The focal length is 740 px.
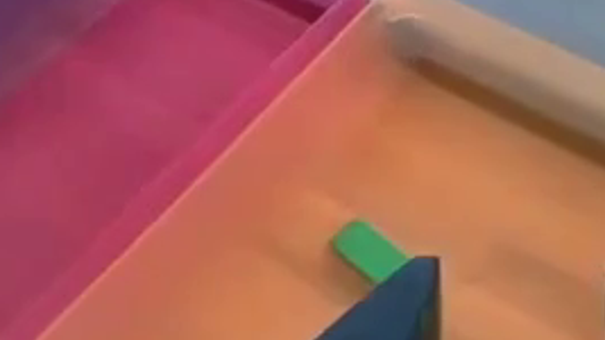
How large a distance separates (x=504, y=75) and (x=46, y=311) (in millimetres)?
249

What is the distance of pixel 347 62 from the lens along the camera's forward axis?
1.276ft

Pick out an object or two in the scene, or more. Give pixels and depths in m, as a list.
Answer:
- orange bin [474, 159]: 0.391 m
- green eraser [368, 250]: 0.366 m

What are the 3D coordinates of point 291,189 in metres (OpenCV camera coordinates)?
(-0.004, 0.010, 0.398)

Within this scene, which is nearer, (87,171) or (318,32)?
(318,32)

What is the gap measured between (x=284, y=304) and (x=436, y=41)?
163 mm

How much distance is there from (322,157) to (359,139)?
0.024 metres

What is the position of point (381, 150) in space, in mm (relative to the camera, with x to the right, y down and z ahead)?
(45, -11, 406)

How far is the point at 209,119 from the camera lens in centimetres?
44.3

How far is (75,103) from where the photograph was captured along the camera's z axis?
0.469m

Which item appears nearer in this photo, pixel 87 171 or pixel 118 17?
pixel 87 171

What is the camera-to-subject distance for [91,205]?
16.67 inches

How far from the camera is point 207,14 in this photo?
0.493m

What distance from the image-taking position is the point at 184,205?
1.104 feet

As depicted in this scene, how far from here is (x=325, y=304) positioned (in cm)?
36.3

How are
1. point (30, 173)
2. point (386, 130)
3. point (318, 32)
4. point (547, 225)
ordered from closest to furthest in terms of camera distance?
point (547, 225)
point (318, 32)
point (386, 130)
point (30, 173)

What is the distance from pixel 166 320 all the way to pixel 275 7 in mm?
215

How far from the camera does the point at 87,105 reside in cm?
46.6
